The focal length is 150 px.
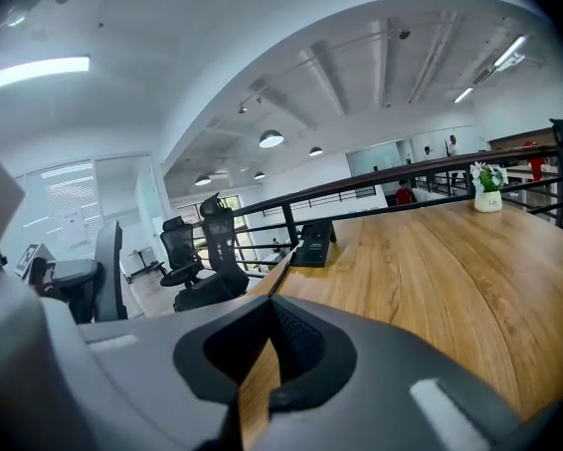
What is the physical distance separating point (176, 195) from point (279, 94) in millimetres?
4456

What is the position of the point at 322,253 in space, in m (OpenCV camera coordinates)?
(0.123, 0.083, 0.437)

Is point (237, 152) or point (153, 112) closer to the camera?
point (153, 112)

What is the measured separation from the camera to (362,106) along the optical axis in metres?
3.945

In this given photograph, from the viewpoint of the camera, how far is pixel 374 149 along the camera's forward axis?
4872mm

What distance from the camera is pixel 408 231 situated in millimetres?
455

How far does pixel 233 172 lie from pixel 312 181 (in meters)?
3.175

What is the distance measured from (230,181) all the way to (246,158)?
117.0 cm

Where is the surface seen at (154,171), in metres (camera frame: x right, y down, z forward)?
(-2.035, -0.863, 1.880)

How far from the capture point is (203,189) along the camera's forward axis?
5.080 metres

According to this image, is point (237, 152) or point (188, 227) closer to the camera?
point (188, 227)

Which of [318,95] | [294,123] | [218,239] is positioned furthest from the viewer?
[294,123]

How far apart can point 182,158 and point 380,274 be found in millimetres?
5936

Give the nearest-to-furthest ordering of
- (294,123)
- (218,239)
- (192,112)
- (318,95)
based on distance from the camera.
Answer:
(218,239), (192,112), (318,95), (294,123)

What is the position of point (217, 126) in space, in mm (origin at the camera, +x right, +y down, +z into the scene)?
(-1763, -2753, 3515)

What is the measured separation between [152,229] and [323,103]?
5.552 meters

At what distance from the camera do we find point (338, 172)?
5.289m

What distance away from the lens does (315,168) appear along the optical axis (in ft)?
18.372

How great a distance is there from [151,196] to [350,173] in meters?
5.844

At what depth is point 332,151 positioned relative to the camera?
5.113m

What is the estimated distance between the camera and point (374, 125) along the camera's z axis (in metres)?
4.229

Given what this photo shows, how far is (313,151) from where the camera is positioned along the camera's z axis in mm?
4918

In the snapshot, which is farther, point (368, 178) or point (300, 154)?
point (300, 154)
